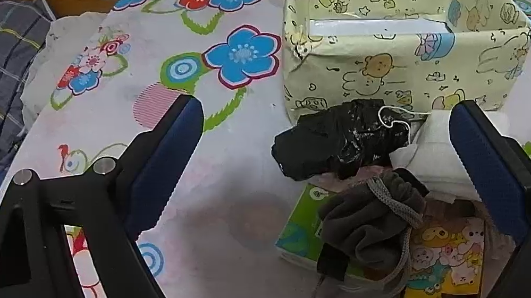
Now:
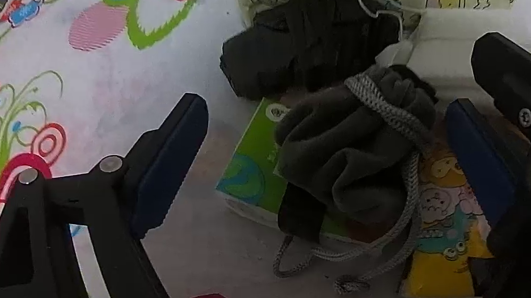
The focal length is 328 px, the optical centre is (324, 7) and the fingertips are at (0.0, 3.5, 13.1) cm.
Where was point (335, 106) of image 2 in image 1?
[359, 198]
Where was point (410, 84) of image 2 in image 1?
[409, 185]
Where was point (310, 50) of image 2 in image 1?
[343, 151]
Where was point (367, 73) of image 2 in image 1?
[381, 177]
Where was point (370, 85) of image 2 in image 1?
[383, 186]
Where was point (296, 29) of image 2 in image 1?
[332, 135]
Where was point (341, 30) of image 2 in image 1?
[365, 136]
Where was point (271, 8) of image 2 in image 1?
[313, 113]
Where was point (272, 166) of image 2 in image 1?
[314, 231]
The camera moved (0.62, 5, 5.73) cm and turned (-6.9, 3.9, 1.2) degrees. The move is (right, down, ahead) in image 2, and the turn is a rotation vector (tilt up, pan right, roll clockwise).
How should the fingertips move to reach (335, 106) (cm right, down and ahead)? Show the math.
In image 1: (359, 198)
Lens distortion: too large to triangulate
Depth ≈ 11.1 cm
Right of the camera ≈ 0.4 cm
Down from the camera ≈ 3.5 cm
Offset = (right, down, depth) - fingertips = (0.4, 3.5, 11.1) - (0.0, 3.5, 13.1) = (0.4, 0.0, -2.0) cm
Would closing now pinch that exact spot? yes
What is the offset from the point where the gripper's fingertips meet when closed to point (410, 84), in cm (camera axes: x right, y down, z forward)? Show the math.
In image 1: (409, 185)
Lens distortion: too large to triangulate
Depth ≈ 11.3 cm
Right of the camera = (x - centre x) · depth / focal length = (410 - 324) · 11.3 / 328 = 3.0 cm
Down from the camera = (y - centre y) · depth / focal length = (84 - 7) · 11.3 / 328 = 2.7 cm
Offset = (right, down, depth) - fingertips = (3.0, 2.7, 11.3) - (0.0, 3.5, 13.1) = (3.0, -0.8, -1.8) cm
Would closing now pinch that exact spot? maybe
